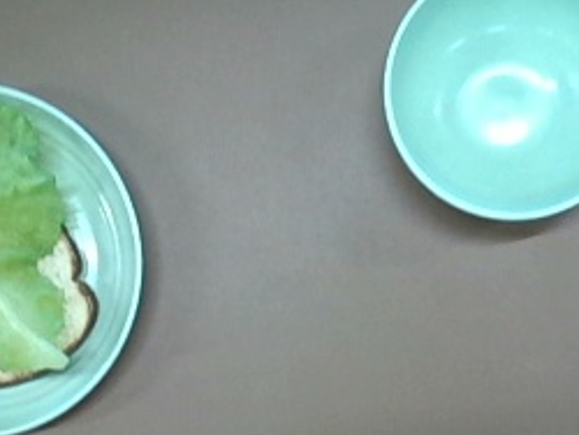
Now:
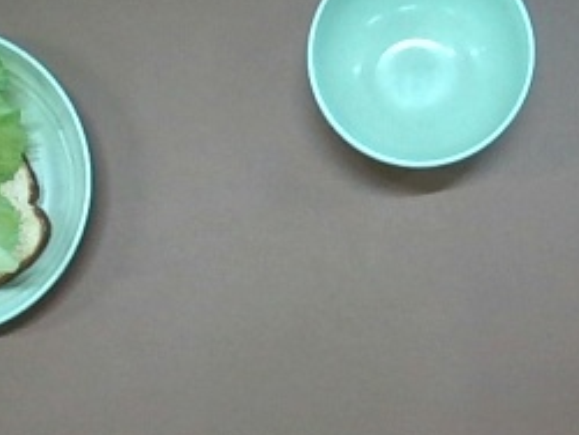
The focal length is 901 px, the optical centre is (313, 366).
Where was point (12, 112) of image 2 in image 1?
[47, 179]
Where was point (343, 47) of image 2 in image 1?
[422, 79]
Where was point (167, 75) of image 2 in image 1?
[218, 122]
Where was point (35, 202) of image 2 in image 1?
[79, 277]
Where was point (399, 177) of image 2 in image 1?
[490, 226]
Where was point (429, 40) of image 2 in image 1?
[521, 66]
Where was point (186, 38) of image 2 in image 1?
[237, 78]
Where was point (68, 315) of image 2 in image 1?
[124, 401]
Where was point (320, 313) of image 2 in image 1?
[408, 383]
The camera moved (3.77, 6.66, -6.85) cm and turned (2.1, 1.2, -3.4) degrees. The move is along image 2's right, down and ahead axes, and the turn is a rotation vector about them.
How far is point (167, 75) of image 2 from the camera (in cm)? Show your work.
In image 1: (218, 122)
Lens distortion: small
Corrected for the turn = (218, 122) rotated by (-2.1, -1.2, 3.4) degrees = (213, 151)
Parallax in y = 151 - 75 = 76 px
Pixels from centre = 151 - 366 = -215 px
Depth = (focal length · move down - pixels from centre · move ahead) / parallax = (901 · 6.66 - (-215) · (-6.85)) / 76 = (6000.66 - 1472.75) / 76 = 4527.91 / 76 = 59.6 cm
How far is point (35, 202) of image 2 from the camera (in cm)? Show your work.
In image 1: (79, 277)
Lens distortion: small
Corrected for the turn = (79, 277) rotated by (-2.1, -1.2, 3.4) degrees = (64, 296)
Parallax in y = 296 - 202 = 94 px
Pixels from centre = 296 - 366 = -70 px
Depth = (focal length · move down - pixels from centre · move ahead) / parallax = (901 · 6.66 - (-70) · (-6.85)) / 94 = (6000.66 - 479.5) / 94 = 5521.16 / 94 = 58.7 cm
